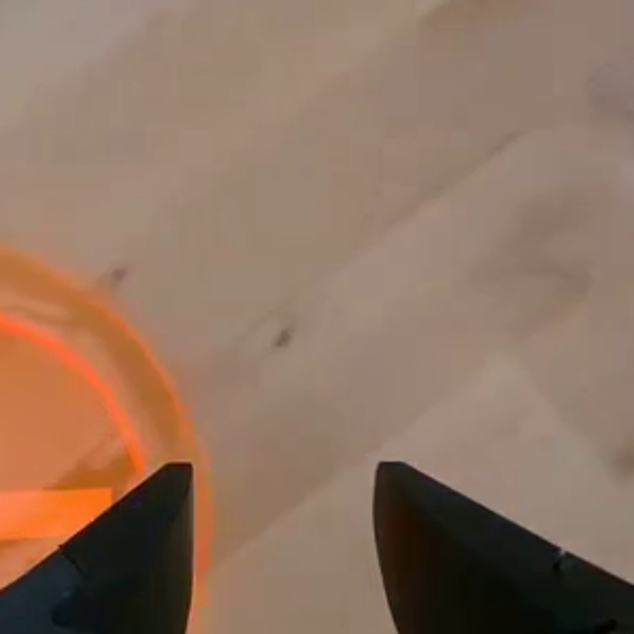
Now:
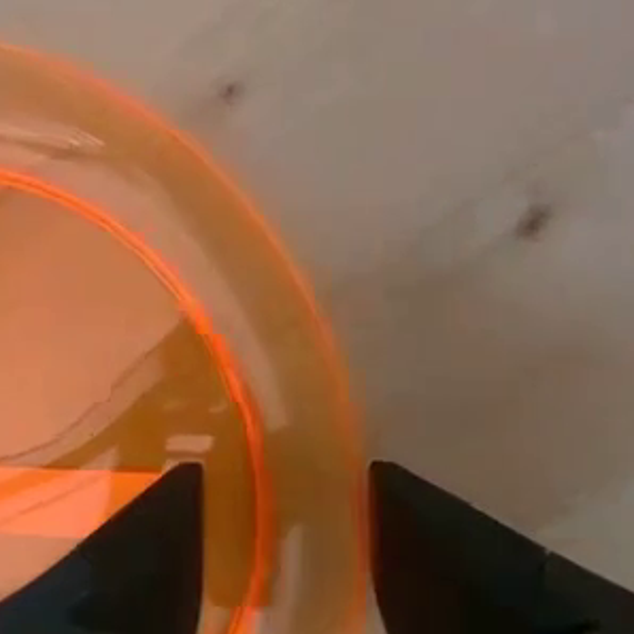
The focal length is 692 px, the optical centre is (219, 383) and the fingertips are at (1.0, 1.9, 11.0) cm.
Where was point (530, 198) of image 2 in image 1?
[282, 324]
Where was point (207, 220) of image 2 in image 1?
[108, 341]
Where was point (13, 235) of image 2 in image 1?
out of view
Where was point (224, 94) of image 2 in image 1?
[115, 275]
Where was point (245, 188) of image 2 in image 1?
[130, 324]
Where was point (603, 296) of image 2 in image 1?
[321, 373]
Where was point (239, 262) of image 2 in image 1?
[128, 364]
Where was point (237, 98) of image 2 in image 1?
[123, 277]
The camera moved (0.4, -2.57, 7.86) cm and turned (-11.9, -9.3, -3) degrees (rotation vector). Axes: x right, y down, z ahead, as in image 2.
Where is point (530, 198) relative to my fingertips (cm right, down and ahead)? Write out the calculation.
Match in image 1: (282, 324)
Lens distortion: small
With the camera's turn undone = (282, 324) rotated by (11.9, 9.3, 3) degrees = (411, 177)
Shift in x = 411 - 530 = -119 px
Pixels from centre = 411 - 219 = 192 px
Depth = (focal length × move right - pixels from centre × move ahead) / shift = (692 × 0.4 - 192 × 7.86) / (-119) = (276.8 - 1509.12) / (-119) = -1232.32 / (-119) = 10.4 cm
Right of the camera = (x - centre x) × depth / focal length = (530 - 219) × 10.4 / 692 = 4.7 cm
Down from the camera = (y - centre y) × depth / focal length = (198 - 383) × 10.4 / 692 = -2.8 cm
Offset = (right, down, depth) - fingertips = (4.7, -2.8, 10.4) - (1.0, 1.9, 11.0) = (3.7, -4.7, -0.6) cm
If I closed now, would that point be between the fingertips? no
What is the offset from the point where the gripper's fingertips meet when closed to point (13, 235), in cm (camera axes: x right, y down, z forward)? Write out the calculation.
Match in image 1: out of view, so can't triangulate
Depth by eye ≈ 11.3 cm
Right of the camera = (x - centre x) × depth / focal length = (13 - 219) × 11.3 / 692 = -3.4 cm
Down from the camera = (y - centre y) × depth / focal length = (235 - 383) × 11.3 / 692 = -2.4 cm
Offset = (right, down, depth) - fingertips = (-3.4, -2.4, 11.3) - (1.0, 1.9, 11.0) = (-4.4, -4.3, 0.3) cm
If I closed now, would that point be between the fingertips? no
